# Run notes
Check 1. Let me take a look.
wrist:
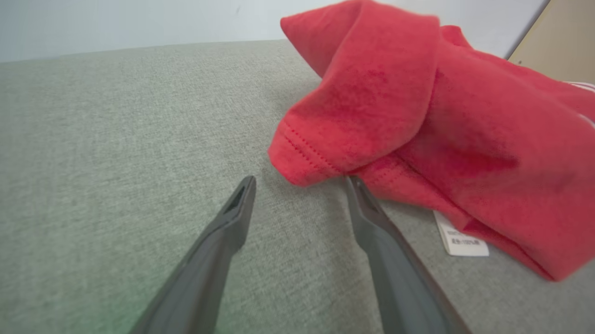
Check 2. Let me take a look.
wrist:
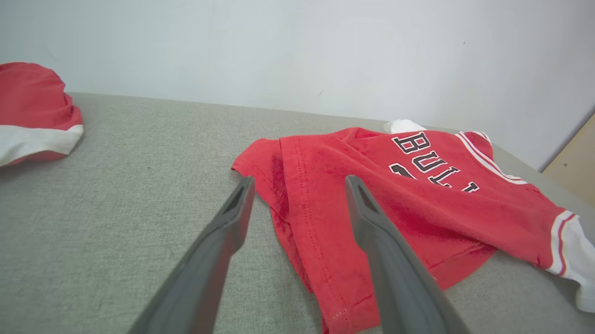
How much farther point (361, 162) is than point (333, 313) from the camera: 7.8 centimetres.
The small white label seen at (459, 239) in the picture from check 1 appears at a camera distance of 10.6 centimetres.
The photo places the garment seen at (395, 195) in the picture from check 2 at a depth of 18.9 centimetres.
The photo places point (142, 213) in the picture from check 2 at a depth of 16.4 centimetres.
